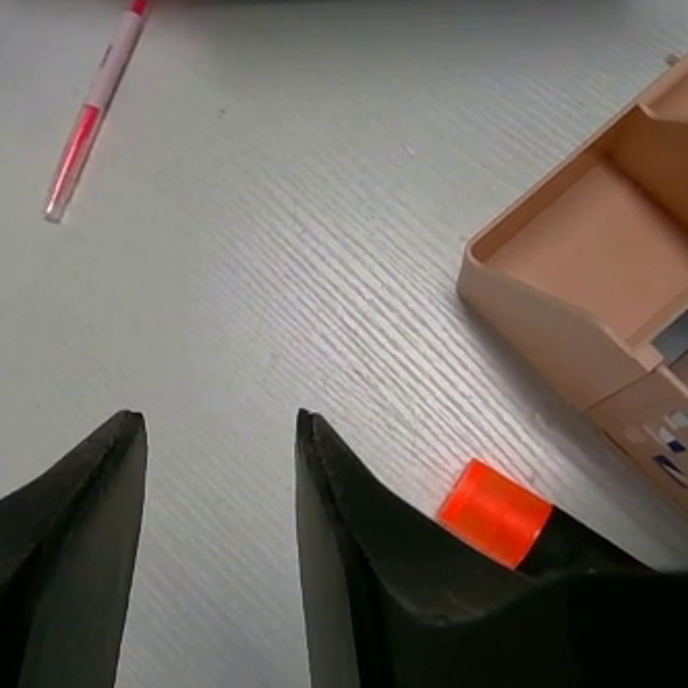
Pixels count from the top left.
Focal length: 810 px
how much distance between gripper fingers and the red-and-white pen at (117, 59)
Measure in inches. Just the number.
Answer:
10.4
